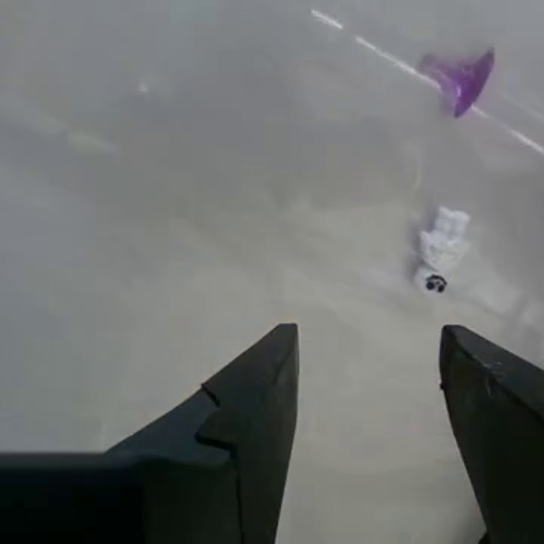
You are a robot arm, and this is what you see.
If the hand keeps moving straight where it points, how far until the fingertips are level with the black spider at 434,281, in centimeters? 8.8 centimeters forward.
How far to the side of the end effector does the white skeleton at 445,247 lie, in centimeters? I'd say 3.3 centimeters to the right.
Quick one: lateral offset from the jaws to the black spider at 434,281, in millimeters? Approximately 29 millimeters to the right.
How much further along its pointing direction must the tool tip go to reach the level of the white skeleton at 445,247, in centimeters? I'd say 8.9 centimeters.
